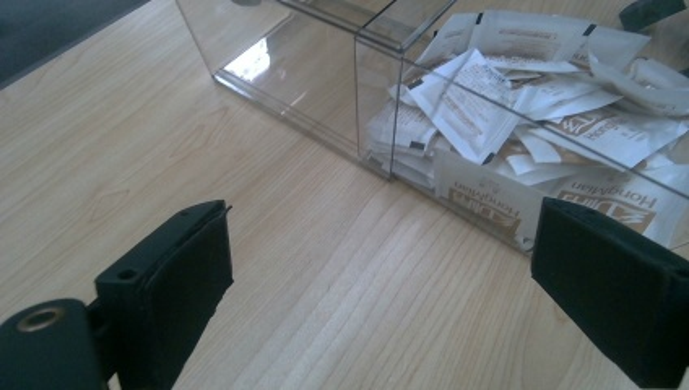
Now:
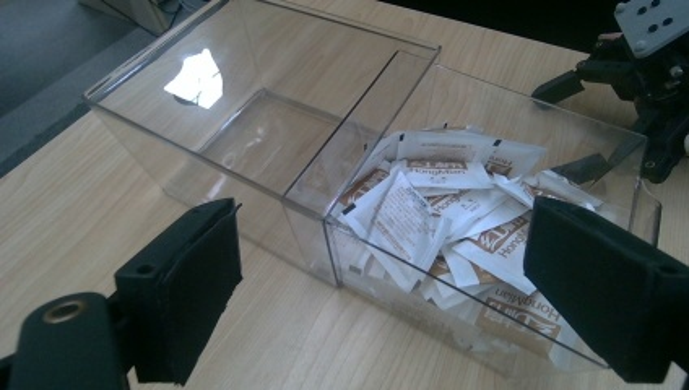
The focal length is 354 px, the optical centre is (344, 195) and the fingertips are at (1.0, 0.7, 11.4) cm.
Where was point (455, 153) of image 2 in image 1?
[535, 47]
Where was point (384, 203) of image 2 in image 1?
[456, 79]
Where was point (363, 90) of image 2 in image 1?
out of view
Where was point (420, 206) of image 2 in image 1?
[497, 82]
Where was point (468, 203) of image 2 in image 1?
[550, 89]
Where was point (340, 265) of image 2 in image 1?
[400, 144]
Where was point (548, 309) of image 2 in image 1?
[639, 197]
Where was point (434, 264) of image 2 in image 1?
[505, 145]
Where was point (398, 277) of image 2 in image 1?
[467, 151]
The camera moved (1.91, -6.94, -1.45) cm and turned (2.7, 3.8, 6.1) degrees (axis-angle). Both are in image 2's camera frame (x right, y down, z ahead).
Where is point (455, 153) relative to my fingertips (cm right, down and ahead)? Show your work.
Same point in image 1: (535, 47)
Lens distortion: small
Corrected for the turn = (535, 47) rotated by (-2.7, -3.8, -6.1) degrees = (488, 53)
Shift in y = 53 − 153 = -100 px
Pixels from centre = 53 − 195 = -142 px
Depth = (focal length × move down − pixels from centre × move ahead) ÷ shift = (354 × (-6.94) − (-142) × (-1.45)) ÷ (-100) = (-2456.76 − 205.9) ÷ (-100) = -2662.66 ÷ (-100) = 26.6 cm
Right of the camera = (x − centre x) × depth ÷ focal length = (455 − 344) × 26.6 ÷ 354 = 8.3 cm
Down from the camera = (y − centre y) × depth ÷ focal length = (153 − 195) × 26.6 ÷ 354 = -3.2 cm
Offset = (right, down, depth) − fingertips = (8.3, -3.2, 26.6) − (1.0, 0.7, 11.4) = (7.3, -3.9, 15.2) cm
Between the fingers? no
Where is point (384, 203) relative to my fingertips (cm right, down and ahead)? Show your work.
Same point in image 1: (456, 79)
Lens distortion: small
Corrected for the turn = (456, 79) rotated by (-2.7, -3.8, -6.1) degrees = (418, 89)
Shift in y = 89 − 203 = -114 px
Pixels from centre = 89 − 195 = -106 px
Depth = (focal length × move down − pixels from centre × move ahead) ÷ shift = (354 × (-6.94) − (-106) × (-1.45)) ÷ (-114) = (-2456.76 − 153.7) ÷ (-114) = -2610.46 ÷ (-114) = 22.9 cm
Right of the camera = (x − centre x) × depth ÷ focal length = (384 − 344) × 22.9 ÷ 354 = 2.6 cm
Down from the camera = (y − centre y) × depth ÷ focal length = (203 − 195) × 22.9 ÷ 354 = 0.5 cm
Offset = (right, down, depth) − fingertips = (2.6, 0.5, 22.9) − (1.0, 0.7, 11.4) = (1.6, -0.2, 11.5) cm
Between the fingers? no
